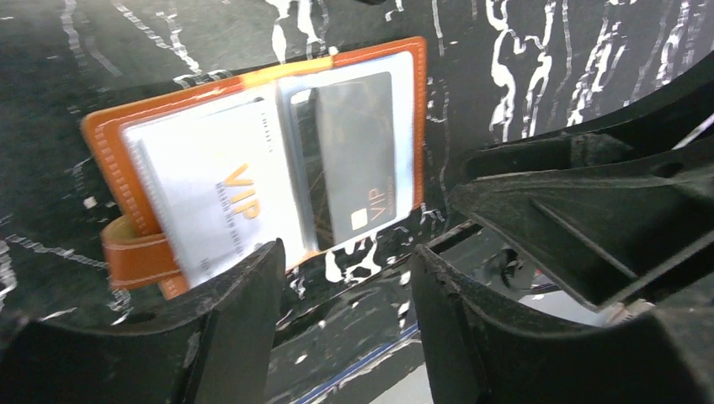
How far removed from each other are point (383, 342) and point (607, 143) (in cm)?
20.9

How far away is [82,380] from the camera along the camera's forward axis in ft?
0.140

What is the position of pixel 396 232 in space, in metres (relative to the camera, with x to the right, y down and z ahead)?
(0.031, 0.018, 0.244)

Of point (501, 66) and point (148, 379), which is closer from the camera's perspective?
point (148, 379)

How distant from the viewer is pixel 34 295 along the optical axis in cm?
14.2

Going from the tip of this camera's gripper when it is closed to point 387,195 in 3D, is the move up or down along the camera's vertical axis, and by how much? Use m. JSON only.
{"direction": "up", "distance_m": 0.023}

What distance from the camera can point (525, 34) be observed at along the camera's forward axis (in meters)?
0.237

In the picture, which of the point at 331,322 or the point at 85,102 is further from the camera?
the point at 331,322

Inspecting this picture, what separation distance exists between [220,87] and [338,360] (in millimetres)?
211

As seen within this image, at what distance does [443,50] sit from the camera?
205 millimetres

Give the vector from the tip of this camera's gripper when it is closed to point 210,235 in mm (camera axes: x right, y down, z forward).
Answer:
(-58, -5, 7)

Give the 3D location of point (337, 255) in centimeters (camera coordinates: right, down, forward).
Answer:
(-0.8, 3.0, 22.3)

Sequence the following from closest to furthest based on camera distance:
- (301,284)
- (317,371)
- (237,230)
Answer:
1. (237,230)
2. (301,284)
3. (317,371)

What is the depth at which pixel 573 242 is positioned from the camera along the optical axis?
154mm

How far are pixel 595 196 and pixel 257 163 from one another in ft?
0.450

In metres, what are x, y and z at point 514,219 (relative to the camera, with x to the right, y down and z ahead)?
(0.072, 0.006, 0.160)

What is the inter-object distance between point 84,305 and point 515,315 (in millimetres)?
169

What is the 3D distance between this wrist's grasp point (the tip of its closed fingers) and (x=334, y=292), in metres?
0.095

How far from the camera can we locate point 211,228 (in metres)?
0.155

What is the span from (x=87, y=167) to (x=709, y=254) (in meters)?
0.240

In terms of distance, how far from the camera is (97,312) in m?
0.157

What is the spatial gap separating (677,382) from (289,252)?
166mm

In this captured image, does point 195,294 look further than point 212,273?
No

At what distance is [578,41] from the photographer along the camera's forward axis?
0.274 m

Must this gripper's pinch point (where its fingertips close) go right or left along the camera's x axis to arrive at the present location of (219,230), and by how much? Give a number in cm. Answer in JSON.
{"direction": "left", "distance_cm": 5.4}

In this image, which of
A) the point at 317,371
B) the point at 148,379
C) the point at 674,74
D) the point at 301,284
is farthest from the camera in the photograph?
the point at 674,74

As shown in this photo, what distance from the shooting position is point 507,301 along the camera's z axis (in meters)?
0.085
